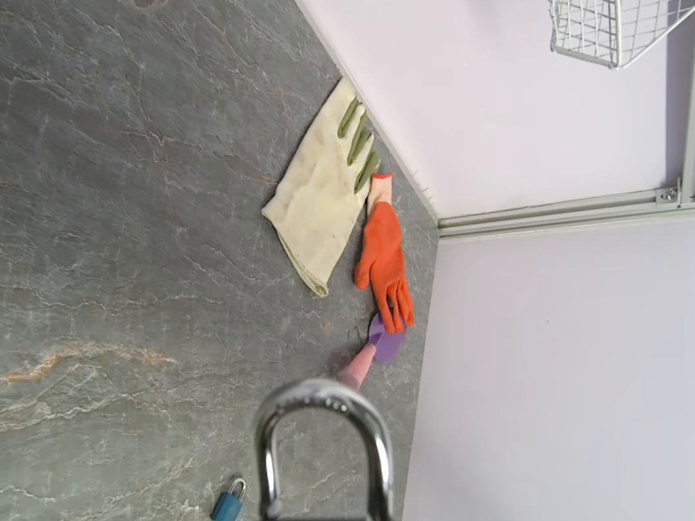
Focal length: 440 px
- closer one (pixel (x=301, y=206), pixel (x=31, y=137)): pixel (x=31, y=137)
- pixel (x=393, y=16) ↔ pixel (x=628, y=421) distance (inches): 24.4
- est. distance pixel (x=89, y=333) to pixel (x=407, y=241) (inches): 21.6
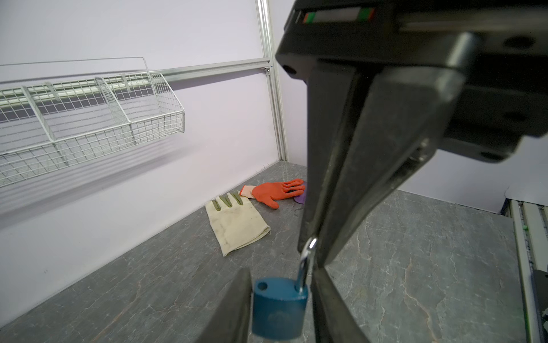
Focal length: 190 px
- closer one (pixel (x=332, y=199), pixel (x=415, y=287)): pixel (x=332, y=199)
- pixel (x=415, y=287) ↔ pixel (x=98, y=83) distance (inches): 29.2
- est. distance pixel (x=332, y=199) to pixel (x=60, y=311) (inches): 24.4
